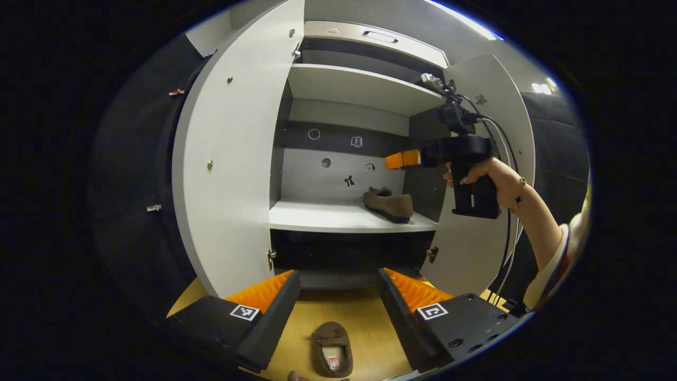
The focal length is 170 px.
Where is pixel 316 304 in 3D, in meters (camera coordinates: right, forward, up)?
(-0.067, 0.419, -0.391)

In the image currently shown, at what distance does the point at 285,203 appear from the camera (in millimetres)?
545

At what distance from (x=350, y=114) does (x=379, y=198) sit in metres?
0.393

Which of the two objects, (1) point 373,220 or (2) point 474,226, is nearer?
(2) point 474,226

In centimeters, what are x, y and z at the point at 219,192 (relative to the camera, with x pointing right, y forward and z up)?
(-12.4, 14.6, 0.1)

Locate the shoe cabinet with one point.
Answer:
[365, 45]

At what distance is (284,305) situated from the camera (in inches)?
3.63

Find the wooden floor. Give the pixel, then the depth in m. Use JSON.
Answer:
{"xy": [344, 309], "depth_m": 0.405}

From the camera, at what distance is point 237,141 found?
0.172 metres

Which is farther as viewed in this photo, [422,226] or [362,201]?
[362,201]

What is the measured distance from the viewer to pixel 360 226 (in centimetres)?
39.8

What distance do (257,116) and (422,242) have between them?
1.883 feet

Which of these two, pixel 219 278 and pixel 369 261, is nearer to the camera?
pixel 219 278

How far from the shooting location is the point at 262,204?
0.308 meters

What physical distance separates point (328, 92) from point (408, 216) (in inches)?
20.92

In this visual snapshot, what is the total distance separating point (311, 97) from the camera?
1.792 feet

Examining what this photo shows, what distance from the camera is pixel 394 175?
0.678m

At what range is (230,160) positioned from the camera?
163mm

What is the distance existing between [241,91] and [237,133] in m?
0.060
